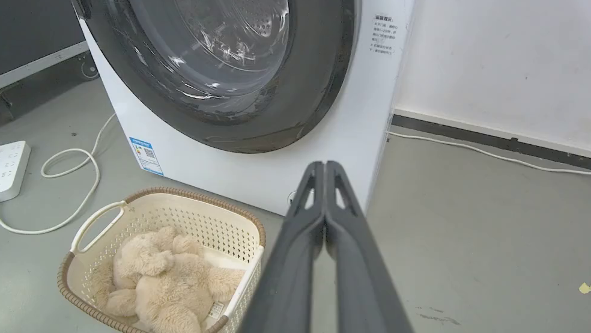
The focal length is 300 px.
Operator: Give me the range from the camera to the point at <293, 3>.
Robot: 35.5 centimetres
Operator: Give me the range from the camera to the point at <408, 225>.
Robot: 71.2 centimetres
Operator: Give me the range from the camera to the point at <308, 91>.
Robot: 40.3 centimetres
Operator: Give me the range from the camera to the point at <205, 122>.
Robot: 53.2 centimetres
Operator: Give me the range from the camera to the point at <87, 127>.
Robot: 103.5 centimetres
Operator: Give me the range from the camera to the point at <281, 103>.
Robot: 43.9 centimetres
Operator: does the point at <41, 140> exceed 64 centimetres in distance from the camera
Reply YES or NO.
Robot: YES
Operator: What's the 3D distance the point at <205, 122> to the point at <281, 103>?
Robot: 16.8 centimetres
